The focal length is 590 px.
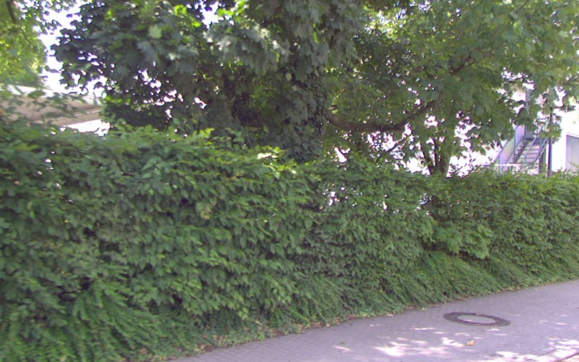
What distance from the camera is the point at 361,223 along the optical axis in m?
7.41

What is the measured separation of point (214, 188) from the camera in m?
5.76

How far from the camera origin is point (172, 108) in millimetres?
6872

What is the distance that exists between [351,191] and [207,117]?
2.02 meters

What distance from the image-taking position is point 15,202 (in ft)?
14.2

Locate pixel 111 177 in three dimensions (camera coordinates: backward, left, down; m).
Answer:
(-5.06, 1.57, -0.03)

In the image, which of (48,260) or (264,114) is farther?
(264,114)

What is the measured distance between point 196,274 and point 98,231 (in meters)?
1.07

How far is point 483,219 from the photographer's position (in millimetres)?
10033

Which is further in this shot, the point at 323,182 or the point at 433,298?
the point at 433,298

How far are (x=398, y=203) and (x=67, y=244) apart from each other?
4.73 metres

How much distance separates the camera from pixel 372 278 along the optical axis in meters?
7.70

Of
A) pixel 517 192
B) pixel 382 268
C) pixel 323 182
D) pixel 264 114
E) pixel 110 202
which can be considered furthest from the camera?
pixel 517 192

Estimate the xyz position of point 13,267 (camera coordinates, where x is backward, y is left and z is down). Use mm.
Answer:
(-4346, 2142, 644)

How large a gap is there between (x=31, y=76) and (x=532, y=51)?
744 cm

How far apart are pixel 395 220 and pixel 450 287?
6.22ft

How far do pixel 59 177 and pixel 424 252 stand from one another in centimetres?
603

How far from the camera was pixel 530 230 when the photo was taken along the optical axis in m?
10.9

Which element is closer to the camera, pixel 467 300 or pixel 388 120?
pixel 467 300

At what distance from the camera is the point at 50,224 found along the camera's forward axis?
15.0 feet

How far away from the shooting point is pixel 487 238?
32.2 ft

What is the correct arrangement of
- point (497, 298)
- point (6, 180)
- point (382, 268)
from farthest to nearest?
point (497, 298), point (382, 268), point (6, 180)

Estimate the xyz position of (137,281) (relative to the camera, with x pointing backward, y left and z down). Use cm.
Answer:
(-517, 137, 87)
